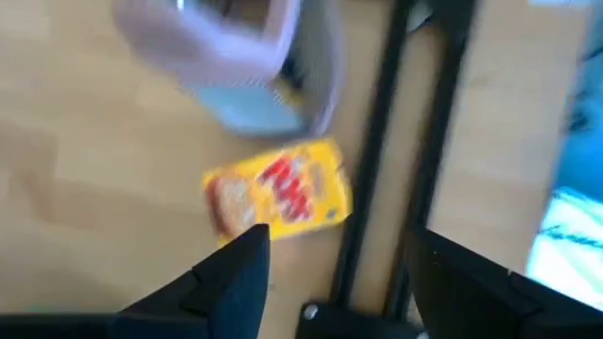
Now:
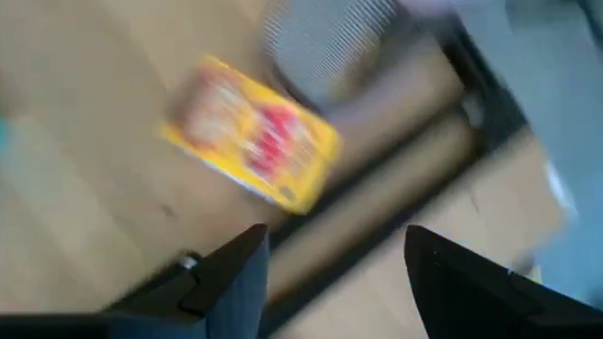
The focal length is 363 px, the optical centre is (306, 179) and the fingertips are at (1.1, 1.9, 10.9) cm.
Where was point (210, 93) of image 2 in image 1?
[223, 198]
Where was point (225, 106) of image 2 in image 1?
[240, 195]
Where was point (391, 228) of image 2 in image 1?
[430, 167]
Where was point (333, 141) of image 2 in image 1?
[330, 147]
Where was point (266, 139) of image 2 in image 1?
[284, 191]
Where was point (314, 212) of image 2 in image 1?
[362, 207]
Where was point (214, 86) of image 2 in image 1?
[222, 190]
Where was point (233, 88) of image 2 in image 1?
[234, 180]
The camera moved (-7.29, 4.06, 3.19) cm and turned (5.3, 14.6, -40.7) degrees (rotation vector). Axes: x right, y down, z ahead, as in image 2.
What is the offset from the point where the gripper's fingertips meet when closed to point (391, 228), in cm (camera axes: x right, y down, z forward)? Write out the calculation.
In image 1: (430, 167)
Lens distortion: small
Without the rotation = (430, 167) rotated by (-5.3, -14.6, 40.7) degrees = (309, 248)
Disparity in x = 309 - 391 = -82 px
Pixels from centre = 309 - 306 = 3 px
Depth = (focal length · move right - pixels from centre · move ahead) / disparity = (363 · (-7.29) - 3 · 3.19) / (-82) = (-2646.27 - 9.57) / (-82) = -2655.84 / (-82) = 32.4 cm
Right of the camera = (x - centre x) · depth / focal length = (391 - 306) · 32.4 / 363 = 7.6 cm
Down from the camera = (y - centre y) · depth / focal length = (228 - 179) · 32.4 / 363 = 4.4 cm
Offset = (right, down, depth) - fingertips = (7.6, 4.4, 32.4) - (1.1, 1.9, 10.9) = (6.5, 2.5, 21.5) cm
Between the fingers? no
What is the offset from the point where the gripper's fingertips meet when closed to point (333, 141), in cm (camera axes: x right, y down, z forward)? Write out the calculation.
In image 1: (330, 147)
Lens distortion: small
Without the rotation = (330, 147) rotated by (-5.3, -14.6, 40.7) degrees = (248, 170)
Disparity in x = 248 - 333 = -85 px
Pixels from centre = 248 - 306 = -58 px
Depth = (focal length · move right - pixels from centre · move ahead) / disparity = (363 · (-7.29) - (-58) · 3.19) / (-85) = (-2646.27 - (-185.02)) / (-85) = -2461.25 / (-85) = 29.0 cm
Right of the camera = (x - centre x) · depth / focal length = (333 - 306) · 29.0 / 363 = 2.2 cm
Down from the camera = (y - centre y) · depth / focal length = (141 - 179) · 29.0 / 363 = -3.0 cm
Offset = (right, down, depth) - fingertips = (2.2, -3.0, 29.0) - (1.1, 1.9, 10.9) = (1.1, -4.9, 18.1) cm
Between the fingers? no
